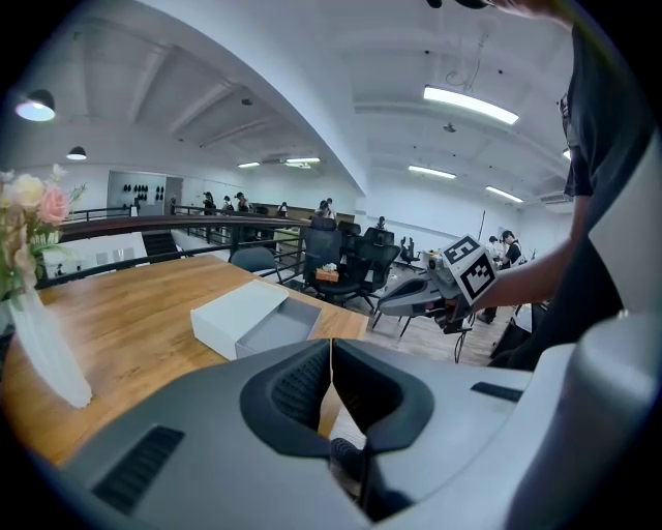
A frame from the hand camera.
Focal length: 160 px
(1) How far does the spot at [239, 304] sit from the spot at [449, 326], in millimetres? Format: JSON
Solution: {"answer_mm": 485}
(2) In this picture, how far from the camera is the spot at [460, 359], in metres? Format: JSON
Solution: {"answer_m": 1.40}
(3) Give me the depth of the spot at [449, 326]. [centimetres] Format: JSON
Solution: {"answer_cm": 24}
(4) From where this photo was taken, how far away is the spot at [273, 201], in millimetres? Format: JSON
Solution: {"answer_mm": 5914}
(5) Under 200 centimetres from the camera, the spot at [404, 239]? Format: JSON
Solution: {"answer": false}
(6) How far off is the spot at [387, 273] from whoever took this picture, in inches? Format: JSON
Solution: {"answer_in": 88}
